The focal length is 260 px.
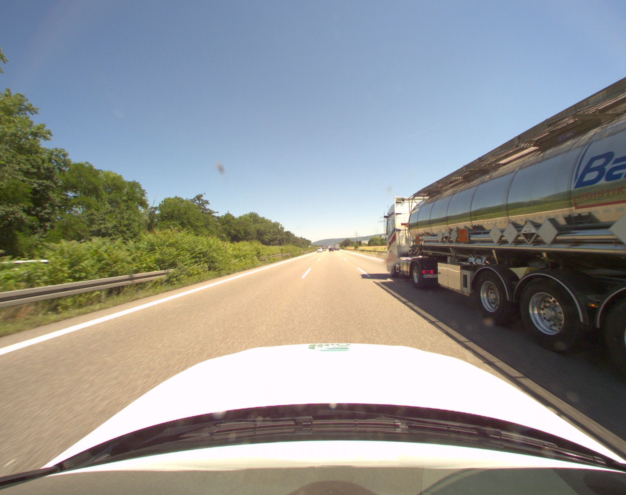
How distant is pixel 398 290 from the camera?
8.79m

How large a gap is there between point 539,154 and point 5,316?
35.2 ft

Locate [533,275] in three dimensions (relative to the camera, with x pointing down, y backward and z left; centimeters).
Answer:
(43, -388, -344)

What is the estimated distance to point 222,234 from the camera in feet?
257

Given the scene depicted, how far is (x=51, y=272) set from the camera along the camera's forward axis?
753 centimetres

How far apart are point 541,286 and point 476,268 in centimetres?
289

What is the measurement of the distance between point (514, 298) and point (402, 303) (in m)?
2.92

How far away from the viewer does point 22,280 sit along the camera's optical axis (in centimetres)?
684

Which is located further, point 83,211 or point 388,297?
point 83,211

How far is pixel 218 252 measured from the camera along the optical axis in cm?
1524

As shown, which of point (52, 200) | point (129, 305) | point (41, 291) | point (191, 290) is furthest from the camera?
point (52, 200)

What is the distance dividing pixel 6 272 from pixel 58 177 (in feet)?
129

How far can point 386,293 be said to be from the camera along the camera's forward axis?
850 centimetres

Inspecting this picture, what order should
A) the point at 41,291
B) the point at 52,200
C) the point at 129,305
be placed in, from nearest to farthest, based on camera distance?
the point at 41,291, the point at 129,305, the point at 52,200

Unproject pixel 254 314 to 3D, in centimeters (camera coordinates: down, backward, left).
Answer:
(154, -621, 135)

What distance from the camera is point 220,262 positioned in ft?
48.5

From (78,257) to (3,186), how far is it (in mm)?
27986

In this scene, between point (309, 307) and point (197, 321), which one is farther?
point (309, 307)

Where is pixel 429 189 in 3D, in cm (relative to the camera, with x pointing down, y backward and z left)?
(-200, -888, -408)

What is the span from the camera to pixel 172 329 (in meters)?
5.22

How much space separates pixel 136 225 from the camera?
140 ft

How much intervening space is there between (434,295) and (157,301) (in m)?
8.33

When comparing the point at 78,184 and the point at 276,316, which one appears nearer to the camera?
the point at 276,316
